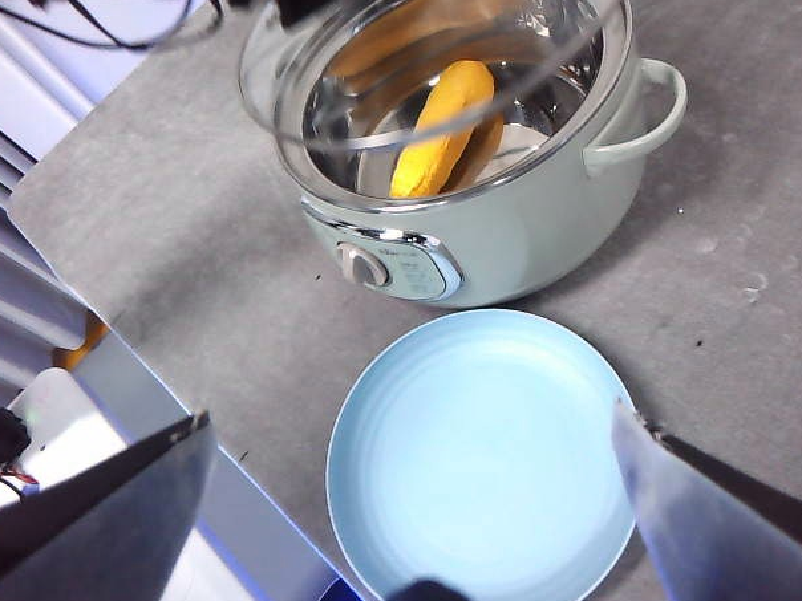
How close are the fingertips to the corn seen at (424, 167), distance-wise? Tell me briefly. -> Measured at the fingertips, my distance to the corn seen at (424, 167) is 30.6 cm.
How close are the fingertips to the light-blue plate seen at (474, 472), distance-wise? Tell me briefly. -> Measured at the fingertips, my distance to the light-blue plate seen at (474, 472) is 26.6 cm.
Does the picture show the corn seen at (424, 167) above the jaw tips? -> Yes.
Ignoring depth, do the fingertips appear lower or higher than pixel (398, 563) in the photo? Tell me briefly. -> In the photo, the fingertips appear higher than pixel (398, 563).
